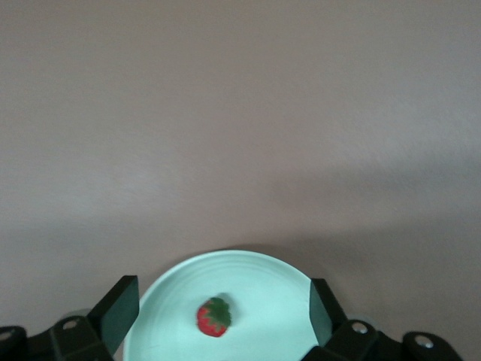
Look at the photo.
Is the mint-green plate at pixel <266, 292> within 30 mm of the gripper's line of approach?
no

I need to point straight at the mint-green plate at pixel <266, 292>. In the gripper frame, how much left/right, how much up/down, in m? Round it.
right: 0.03 m; down: 0.05 m

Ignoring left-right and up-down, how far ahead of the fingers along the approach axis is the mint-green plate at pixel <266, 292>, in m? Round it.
0.10 m

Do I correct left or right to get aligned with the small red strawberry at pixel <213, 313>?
left

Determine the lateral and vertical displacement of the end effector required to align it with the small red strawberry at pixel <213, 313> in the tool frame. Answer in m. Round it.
left: 0.02 m; down: 0.06 m

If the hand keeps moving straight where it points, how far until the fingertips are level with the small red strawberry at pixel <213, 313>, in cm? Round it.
8 cm

